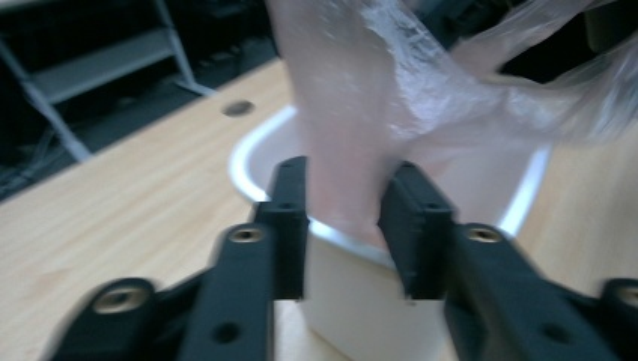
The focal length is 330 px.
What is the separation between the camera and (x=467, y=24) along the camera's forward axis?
13.9 cm

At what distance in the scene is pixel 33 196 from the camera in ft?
1.338

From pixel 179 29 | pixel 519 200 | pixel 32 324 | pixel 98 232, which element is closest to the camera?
pixel 519 200

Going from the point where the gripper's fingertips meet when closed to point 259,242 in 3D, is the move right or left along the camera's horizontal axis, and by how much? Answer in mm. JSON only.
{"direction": "left", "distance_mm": 23}

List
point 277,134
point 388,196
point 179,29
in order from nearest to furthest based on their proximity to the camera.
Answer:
point 388,196
point 277,134
point 179,29

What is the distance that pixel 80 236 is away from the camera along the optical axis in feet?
1.138

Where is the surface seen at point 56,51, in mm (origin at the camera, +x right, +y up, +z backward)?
(-1290, 634, -1590)

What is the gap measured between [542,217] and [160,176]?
42.7 centimetres

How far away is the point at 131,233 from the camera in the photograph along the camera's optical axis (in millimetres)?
343

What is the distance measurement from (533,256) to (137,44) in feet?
6.849

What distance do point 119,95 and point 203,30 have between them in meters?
0.680

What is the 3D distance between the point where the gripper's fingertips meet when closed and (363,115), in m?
0.025

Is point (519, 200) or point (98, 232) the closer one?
point (519, 200)

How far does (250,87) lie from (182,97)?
163.0cm

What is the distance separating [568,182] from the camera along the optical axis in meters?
0.337

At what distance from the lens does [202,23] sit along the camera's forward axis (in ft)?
6.951

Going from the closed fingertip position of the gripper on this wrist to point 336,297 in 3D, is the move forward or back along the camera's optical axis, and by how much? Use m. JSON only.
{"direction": "forward", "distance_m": 0.074}

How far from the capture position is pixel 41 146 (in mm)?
1699

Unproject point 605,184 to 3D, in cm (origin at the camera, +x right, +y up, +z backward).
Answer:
(29.2, -0.3, -33.1)

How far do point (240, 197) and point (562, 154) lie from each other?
37.0 centimetres

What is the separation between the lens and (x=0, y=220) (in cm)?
38.0

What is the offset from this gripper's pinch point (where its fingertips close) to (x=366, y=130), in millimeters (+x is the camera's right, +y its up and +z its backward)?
(6, 19, 1)

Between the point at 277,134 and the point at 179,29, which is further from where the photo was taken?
the point at 179,29

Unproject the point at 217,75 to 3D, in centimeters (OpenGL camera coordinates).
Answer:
(-68.1, 70.2, -217.8)

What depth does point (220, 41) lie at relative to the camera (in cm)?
227.5

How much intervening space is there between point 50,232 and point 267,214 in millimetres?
399
